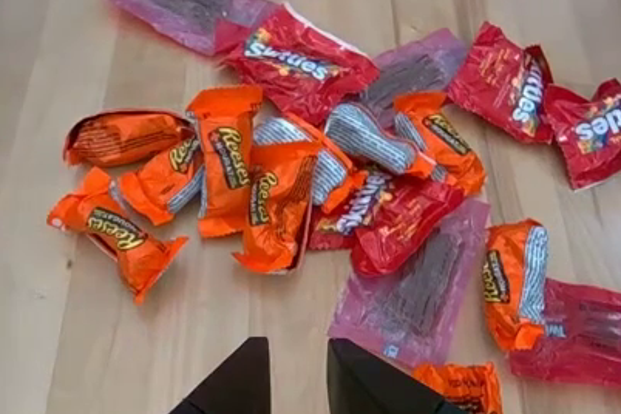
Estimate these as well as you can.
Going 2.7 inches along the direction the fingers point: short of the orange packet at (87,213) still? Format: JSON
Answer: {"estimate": true}
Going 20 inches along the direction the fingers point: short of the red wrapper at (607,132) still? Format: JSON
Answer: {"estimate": false}
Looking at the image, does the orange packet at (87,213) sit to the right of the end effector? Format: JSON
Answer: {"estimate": false}
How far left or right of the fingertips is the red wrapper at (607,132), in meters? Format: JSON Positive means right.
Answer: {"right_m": 0.204}
